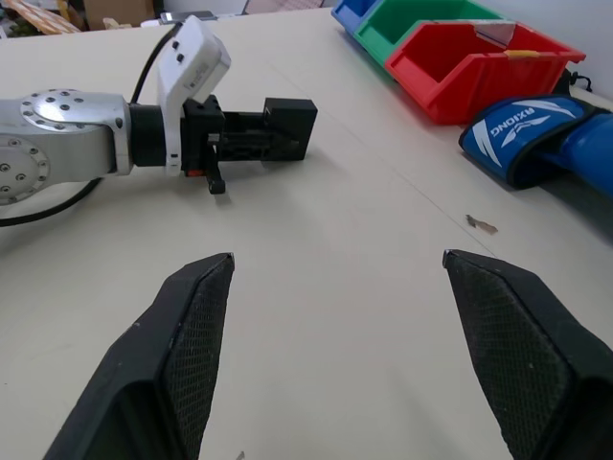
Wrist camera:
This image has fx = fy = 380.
- Locate the pale worktop with one point. Write "absent" for anything that's not in the picture.
- (x=364, y=230)
